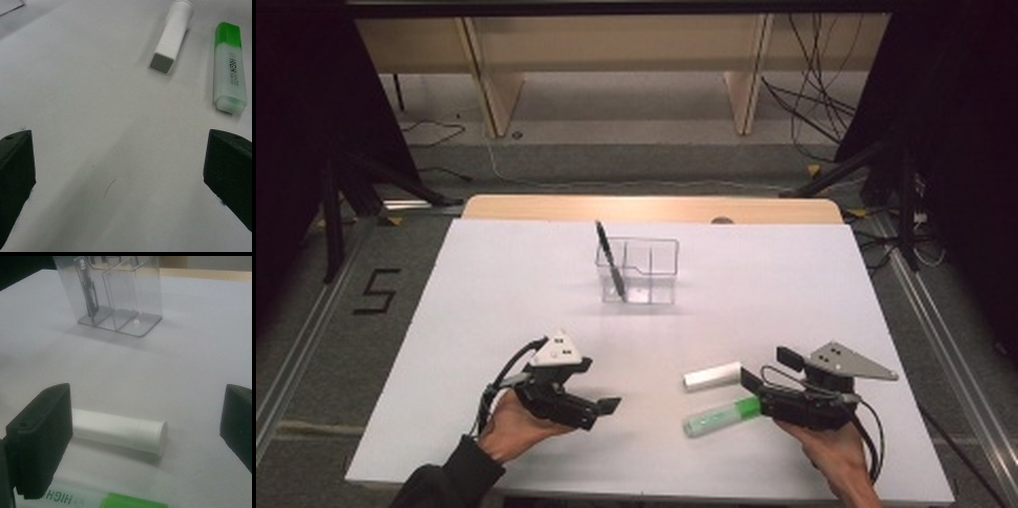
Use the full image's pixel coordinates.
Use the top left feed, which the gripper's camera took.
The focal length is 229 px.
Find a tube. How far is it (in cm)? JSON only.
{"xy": [170, 34], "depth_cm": 20.8}
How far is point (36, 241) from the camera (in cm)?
12.3
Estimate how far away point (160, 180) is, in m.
0.15
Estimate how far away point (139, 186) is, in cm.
14.9
